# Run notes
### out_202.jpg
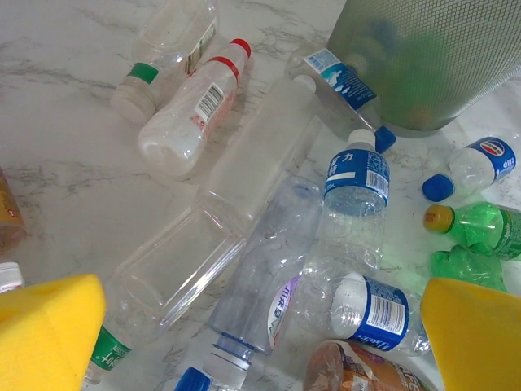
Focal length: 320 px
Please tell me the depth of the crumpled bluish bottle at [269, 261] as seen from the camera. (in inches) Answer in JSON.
{"result_in": 10.5}

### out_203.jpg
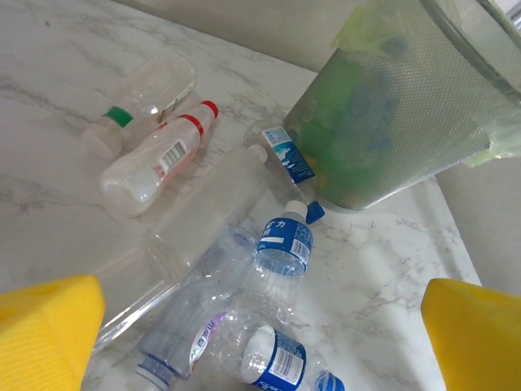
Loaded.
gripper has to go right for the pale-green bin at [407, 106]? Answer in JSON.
{"result": true}

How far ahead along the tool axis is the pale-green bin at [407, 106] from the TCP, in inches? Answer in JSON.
{"result_in": 10.8}

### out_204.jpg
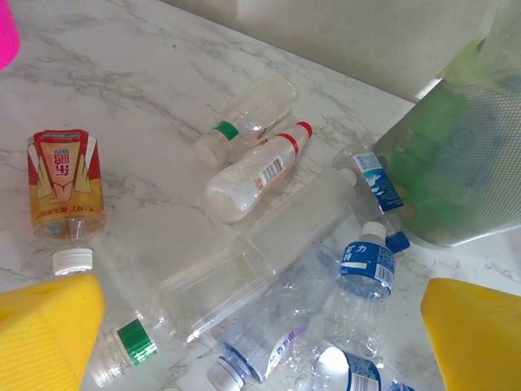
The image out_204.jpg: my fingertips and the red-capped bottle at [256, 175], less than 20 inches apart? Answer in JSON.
{"result": true}

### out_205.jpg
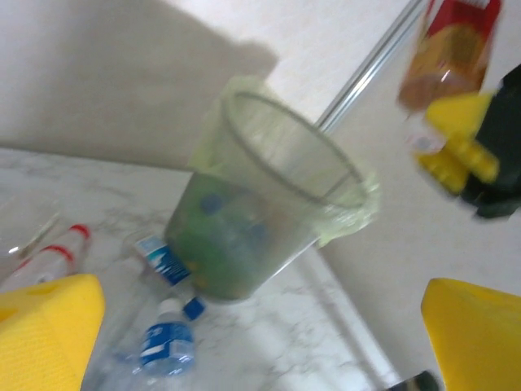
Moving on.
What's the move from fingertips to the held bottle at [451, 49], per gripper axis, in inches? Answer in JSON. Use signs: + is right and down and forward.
{"right_in": 5.3, "down_in": -2.0, "forward_in": 7.3}

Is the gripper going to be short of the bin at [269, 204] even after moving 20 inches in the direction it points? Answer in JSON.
{"result": false}

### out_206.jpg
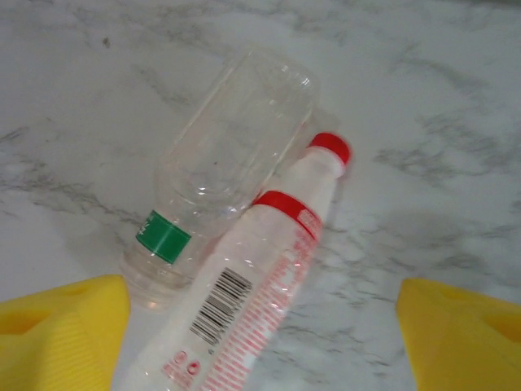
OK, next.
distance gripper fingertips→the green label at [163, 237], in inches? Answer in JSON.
{"result_in": 3.7}

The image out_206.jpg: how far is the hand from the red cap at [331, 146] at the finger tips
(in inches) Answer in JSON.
{"result_in": 5.6}

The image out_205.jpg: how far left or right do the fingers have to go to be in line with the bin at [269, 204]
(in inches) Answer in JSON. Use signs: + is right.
{"right_in": 0.3}

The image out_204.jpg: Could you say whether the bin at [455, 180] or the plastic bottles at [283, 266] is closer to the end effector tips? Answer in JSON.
{"result": "plastic bottles"}

